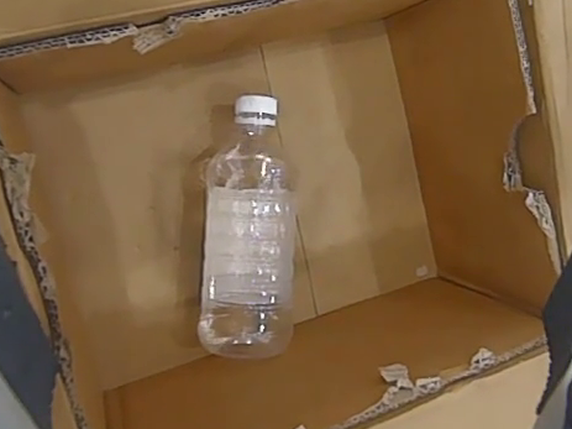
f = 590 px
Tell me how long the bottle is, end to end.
177 millimetres
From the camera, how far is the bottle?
382 millimetres
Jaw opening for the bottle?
62 millimetres
